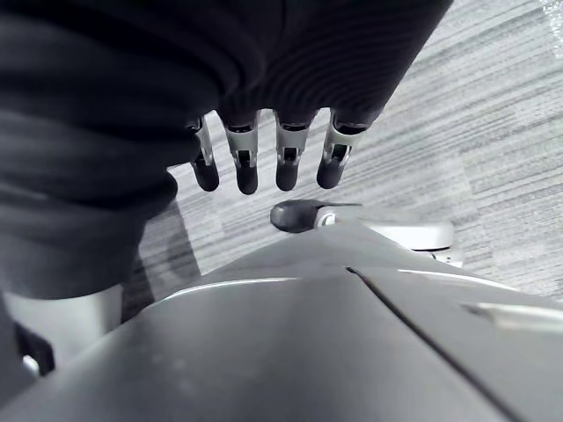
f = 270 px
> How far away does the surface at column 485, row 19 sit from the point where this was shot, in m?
0.408 m.
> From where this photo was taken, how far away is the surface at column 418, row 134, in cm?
44.9 cm.
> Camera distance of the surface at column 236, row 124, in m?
0.108 m.
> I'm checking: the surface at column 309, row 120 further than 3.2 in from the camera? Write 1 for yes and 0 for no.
1
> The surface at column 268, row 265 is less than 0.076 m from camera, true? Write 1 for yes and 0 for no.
0
